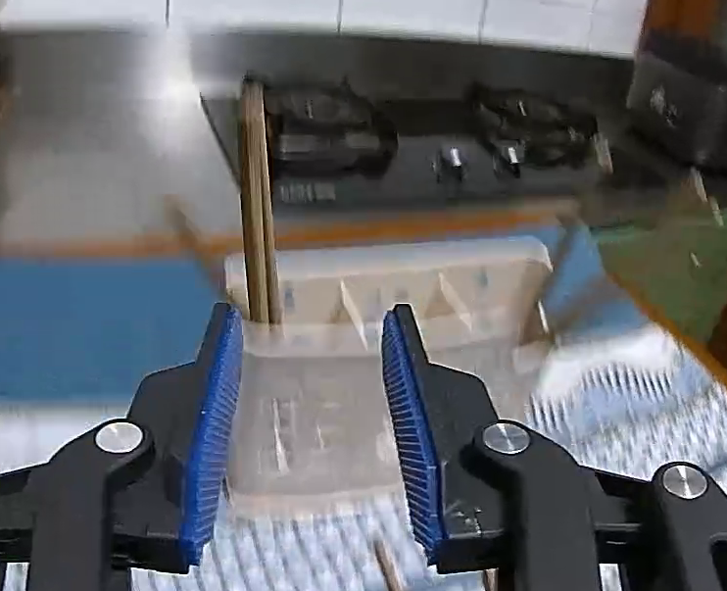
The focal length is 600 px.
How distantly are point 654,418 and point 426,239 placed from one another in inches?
12.84

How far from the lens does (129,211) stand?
651 millimetres

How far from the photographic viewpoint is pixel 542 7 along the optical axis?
1.215m

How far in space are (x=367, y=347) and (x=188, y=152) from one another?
2.016 feet

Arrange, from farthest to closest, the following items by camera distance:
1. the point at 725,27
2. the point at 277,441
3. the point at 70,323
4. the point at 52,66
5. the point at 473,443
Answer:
the point at 725,27
the point at 52,66
the point at 70,323
the point at 277,441
the point at 473,443

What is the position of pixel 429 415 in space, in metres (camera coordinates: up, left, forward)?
(-0.019, -0.010, 0.094)

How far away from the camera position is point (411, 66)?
115.1 cm

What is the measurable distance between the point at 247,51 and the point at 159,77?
169mm

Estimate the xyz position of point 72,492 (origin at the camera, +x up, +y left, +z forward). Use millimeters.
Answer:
(-27, 37, 70)

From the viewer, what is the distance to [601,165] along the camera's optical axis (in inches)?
40.22

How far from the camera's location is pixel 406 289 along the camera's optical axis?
13.97 inches

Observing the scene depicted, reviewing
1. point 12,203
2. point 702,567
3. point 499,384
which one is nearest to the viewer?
point 702,567

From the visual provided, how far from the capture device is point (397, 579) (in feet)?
1.080

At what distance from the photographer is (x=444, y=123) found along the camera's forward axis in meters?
1.064

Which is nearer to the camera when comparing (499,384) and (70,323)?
(499,384)

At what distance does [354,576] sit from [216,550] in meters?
0.080

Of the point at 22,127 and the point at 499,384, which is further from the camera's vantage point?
the point at 22,127

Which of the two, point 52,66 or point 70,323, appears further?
point 52,66

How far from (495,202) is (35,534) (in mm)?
806

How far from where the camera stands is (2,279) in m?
0.453

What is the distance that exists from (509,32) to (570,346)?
3.087ft

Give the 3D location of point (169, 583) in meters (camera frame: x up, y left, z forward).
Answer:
(-0.166, 0.101, 0.298)

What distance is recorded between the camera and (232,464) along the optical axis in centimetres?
33.5
